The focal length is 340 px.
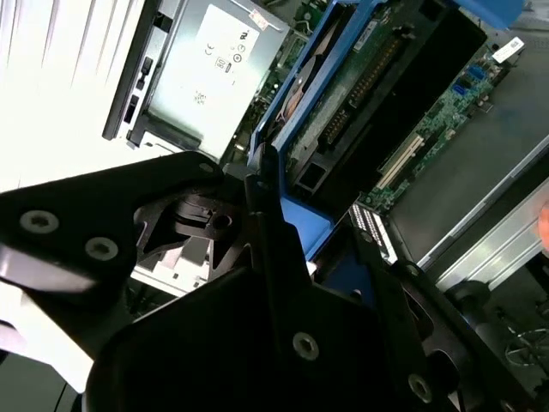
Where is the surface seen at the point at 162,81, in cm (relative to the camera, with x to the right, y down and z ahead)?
(-9.2, -10.2, 28.2)

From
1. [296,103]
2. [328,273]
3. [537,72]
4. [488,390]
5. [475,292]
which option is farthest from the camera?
[475,292]

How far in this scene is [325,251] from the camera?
0.130 meters

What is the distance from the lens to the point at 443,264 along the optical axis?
13.77 inches

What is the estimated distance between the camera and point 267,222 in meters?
0.096

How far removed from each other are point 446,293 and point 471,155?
1.020 feet

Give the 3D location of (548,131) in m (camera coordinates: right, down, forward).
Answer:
(0.235, -0.062, 0.287)

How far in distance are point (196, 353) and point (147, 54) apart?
0.857 ft

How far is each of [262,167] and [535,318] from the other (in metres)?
2.075

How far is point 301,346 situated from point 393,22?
0.106 m

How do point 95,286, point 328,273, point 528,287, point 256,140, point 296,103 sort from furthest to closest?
1. point 528,287
2. point 256,140
3. point 296,103
4. point 328,273
5. point 95,286

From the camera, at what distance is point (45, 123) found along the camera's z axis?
1.537 feet

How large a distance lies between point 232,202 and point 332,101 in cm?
5.8

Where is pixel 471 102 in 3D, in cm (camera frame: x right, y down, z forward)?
(24.4, -12.6, 41.5)

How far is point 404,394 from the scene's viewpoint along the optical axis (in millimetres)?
68

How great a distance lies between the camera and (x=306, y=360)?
0.065 metres

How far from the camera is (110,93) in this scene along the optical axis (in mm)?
275

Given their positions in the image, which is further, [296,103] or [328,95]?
[296,103]

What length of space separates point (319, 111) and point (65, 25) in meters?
0.415

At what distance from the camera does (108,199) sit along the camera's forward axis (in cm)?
8.0

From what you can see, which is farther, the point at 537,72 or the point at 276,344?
the point at 537,72

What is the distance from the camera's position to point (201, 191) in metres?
0.103

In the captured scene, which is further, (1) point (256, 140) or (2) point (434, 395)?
(1) point (256, 140)
